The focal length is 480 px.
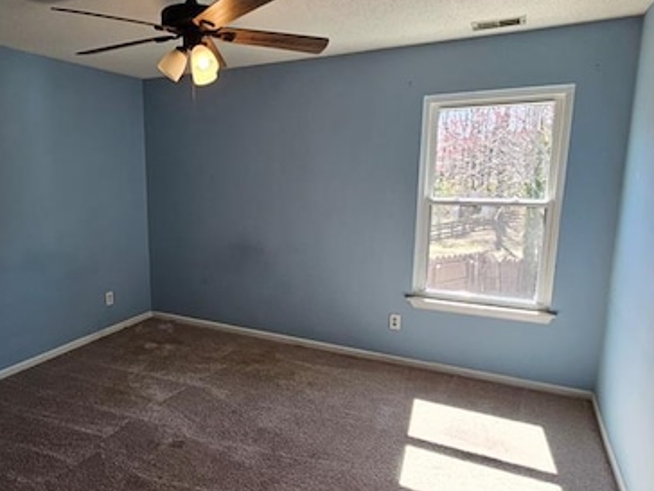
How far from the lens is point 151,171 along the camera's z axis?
14.9 ft

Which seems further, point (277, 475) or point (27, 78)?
point (27, 78)

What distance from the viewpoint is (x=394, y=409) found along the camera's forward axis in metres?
3.21

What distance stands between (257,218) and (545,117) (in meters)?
2.25

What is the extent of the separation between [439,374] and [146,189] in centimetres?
315

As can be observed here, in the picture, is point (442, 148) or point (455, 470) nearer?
point (455, 470)

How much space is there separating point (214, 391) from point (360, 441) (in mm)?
1081

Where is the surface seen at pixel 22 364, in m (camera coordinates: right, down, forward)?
(-2.40, 0.94, 3.39)

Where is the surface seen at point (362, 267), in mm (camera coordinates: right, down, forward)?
(245, 176, 3960)

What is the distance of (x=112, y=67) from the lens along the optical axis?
390cm

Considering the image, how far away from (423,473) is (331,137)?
247 cm

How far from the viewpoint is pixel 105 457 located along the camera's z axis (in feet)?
7.92

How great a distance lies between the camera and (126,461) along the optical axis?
241 centimetres

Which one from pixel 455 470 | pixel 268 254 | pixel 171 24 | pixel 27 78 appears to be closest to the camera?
pixel 171 24

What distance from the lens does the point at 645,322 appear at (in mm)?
2487

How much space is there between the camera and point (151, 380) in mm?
3358

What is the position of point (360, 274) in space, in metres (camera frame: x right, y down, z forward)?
(0.23, 0.23, 3.97)

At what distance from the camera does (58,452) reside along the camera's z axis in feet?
7.92

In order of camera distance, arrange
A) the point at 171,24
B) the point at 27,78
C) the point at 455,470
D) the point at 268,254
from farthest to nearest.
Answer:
the point at 268,254 → the point at 27,78 → the point at 455,470 → the point at 171,24

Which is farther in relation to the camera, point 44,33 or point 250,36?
point 44,33

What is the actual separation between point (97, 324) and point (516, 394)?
3454 mm

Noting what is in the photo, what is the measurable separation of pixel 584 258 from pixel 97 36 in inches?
138

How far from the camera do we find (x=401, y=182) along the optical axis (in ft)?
12.3
